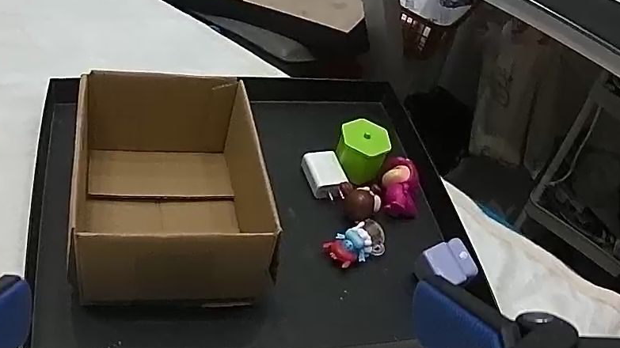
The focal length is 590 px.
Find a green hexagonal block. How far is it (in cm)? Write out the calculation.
Pixel: (365, 149)
Edges: (337, 139), (383, 163)
Size in pixels = √((383 - 337)² + (163 - 139)²) = 52 px
Real size ≈ 5.7 cm
Depth = focal length · real size / size in pixels = 590 · 5.7 / 52 = 64.7 cm
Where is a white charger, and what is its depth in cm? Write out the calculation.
Pixel: (322, 172)
Edges: (313, 152), (336, 198)
Size in pixels = √((336 - 313)² + (198 - 152)²) = 51 px
Real size ≈ 5.8 cm
Depth = focal length · real size / size in pixels = 590 · 5.8 / 51 = 67.1 cm
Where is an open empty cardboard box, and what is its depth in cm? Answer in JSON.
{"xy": [168, 189], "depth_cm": 59.1}
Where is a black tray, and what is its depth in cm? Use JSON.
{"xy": [230, 339], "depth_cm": 48.2}
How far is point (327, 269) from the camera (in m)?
0.554
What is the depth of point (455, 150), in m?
1.076
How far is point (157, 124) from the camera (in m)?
0.611
